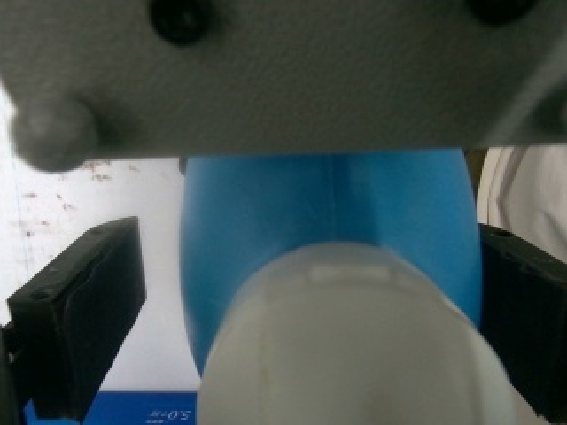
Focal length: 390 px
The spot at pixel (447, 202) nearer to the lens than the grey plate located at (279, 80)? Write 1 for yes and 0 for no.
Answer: 0
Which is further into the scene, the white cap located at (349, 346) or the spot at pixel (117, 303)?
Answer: The spot at pixel (117, 303)
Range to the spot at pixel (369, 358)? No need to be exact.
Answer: Approximately 5 cm
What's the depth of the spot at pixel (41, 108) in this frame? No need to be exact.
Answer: Approximately 4 cm
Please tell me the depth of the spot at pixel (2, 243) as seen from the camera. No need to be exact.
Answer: Approximately 30 cm
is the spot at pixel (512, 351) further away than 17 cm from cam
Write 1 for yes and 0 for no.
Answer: 0
